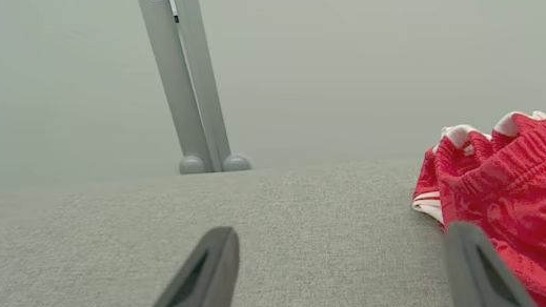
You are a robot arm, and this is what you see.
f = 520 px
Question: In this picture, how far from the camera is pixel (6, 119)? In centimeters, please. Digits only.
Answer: 81.5

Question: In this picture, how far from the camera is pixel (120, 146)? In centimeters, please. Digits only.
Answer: 81.5

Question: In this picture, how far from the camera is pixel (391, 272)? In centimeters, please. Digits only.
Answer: 29.1

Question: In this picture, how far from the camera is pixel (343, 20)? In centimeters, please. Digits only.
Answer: 67.8

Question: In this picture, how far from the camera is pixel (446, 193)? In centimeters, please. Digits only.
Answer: 27.9

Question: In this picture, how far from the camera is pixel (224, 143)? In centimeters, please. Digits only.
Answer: 78.6

